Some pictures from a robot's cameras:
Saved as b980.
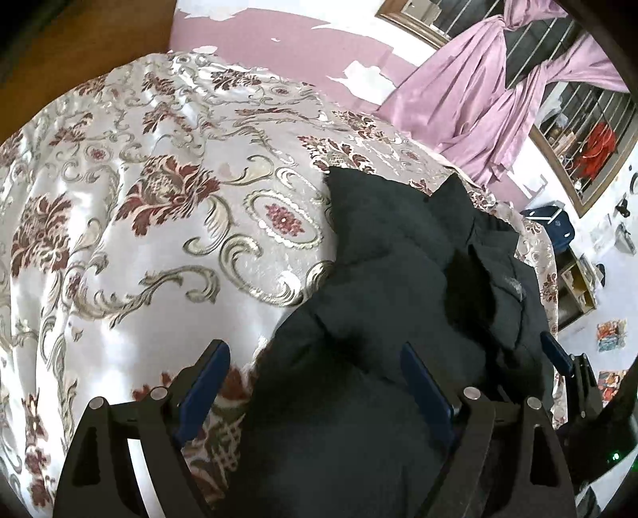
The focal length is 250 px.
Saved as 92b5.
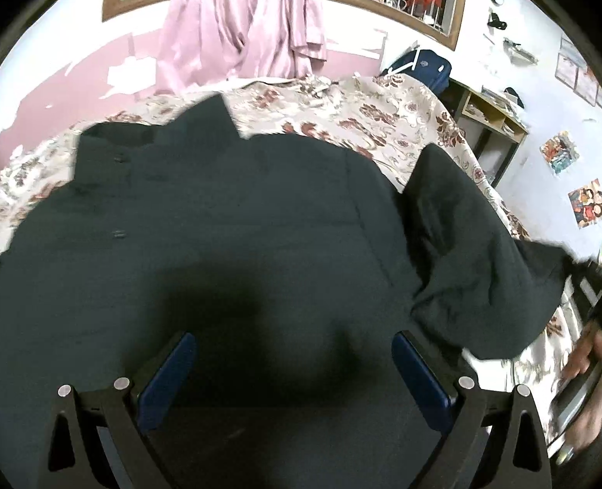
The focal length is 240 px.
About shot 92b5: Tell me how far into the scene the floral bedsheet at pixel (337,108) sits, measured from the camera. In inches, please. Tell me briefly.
26.2 in.

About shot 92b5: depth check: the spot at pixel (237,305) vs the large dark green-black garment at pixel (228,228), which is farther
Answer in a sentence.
The large dark green-black garment at pixel (228,228) is more distant.

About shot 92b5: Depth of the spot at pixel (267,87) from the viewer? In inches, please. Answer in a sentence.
Its depth is about 24.9 in.

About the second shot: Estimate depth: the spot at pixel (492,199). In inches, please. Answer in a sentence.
The spot at pixel (492,199) sits about 18.8 in away.

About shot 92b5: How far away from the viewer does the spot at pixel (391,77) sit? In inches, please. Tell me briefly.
About 30.7 in from the camera.

